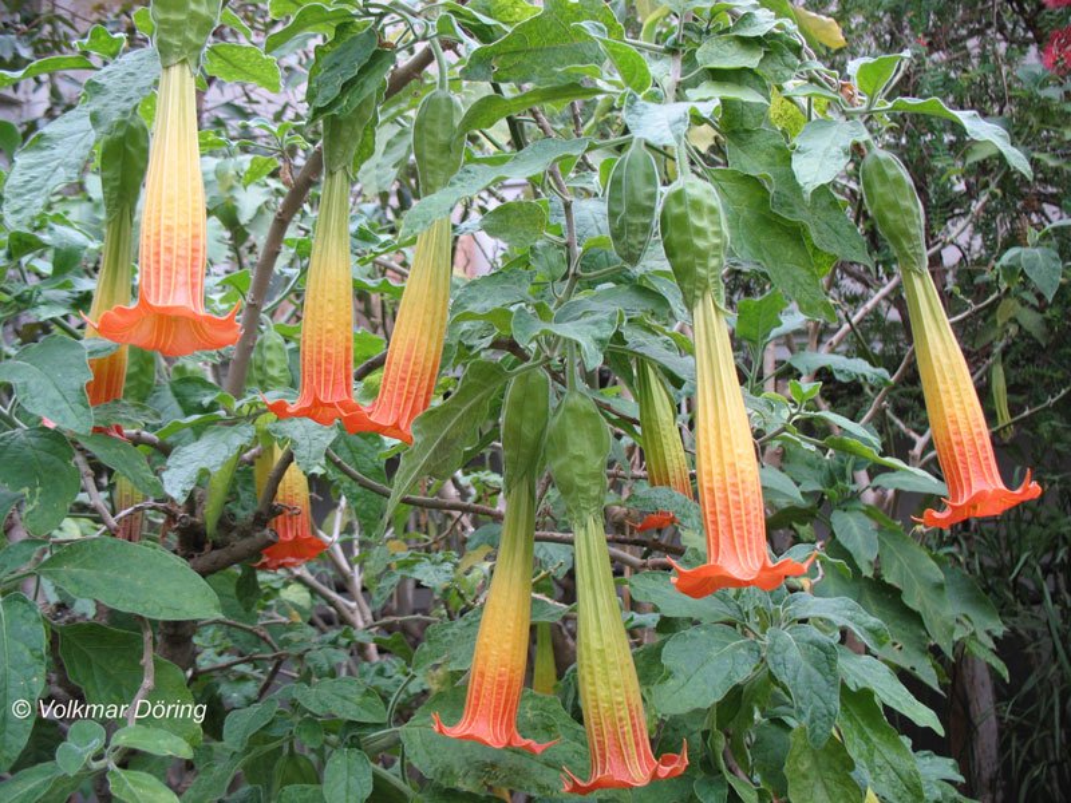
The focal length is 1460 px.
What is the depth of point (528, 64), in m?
0.667
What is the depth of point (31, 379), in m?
0.714
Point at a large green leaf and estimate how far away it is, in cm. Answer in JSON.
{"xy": [131, 578], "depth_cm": 72.2}
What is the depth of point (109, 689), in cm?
78.4
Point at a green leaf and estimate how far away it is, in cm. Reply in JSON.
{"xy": [487, 178], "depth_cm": 62.1}
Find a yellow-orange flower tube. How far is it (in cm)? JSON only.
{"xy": [727, 471], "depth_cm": 61.3}
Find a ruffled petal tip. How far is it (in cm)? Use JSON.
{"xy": [168, 328], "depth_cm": 65.9}
